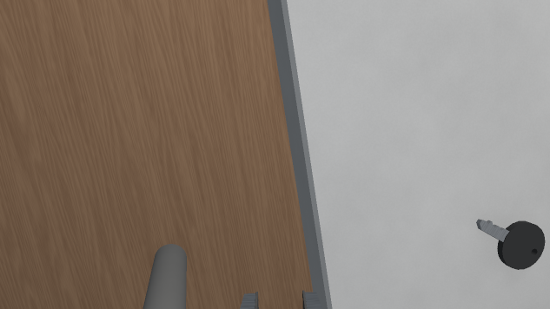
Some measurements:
Going 30mm along the direction the fingers point: short of the key @ (516, 242) still? -> yes
how far left right up down to get on the key @ (516, 242)
(in mm) A rough figure will do. Digits only. Count right and up as positive. -> 128, 2
What's the range from the camera to the surface at (402, 175)? (in mm) A rough figure will do. Digits only. -> 193
How distant is the surface at (434, 298) from the gripper fingertips? (in mm) A rough figure will do. Digits only. -> 97
Test item: indicate whether the surface at (402, 175) is located left or right of the gripper. -> right
